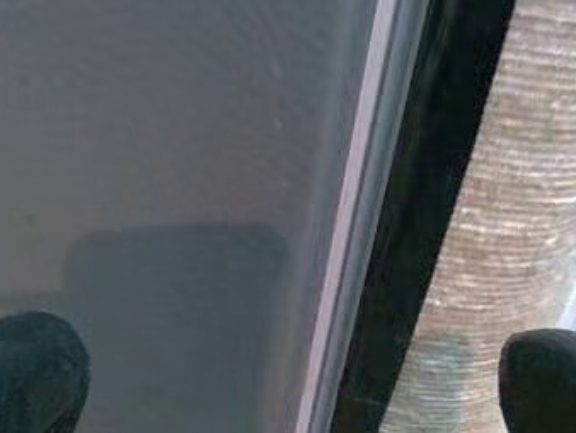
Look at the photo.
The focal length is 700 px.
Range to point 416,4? Around 12.0 cm
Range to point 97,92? Around 15.3 cm
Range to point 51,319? Around 9.2 cm
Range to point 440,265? Around 13.8 cm
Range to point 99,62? Around 15.0 cm
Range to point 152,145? Around 15.3 cm
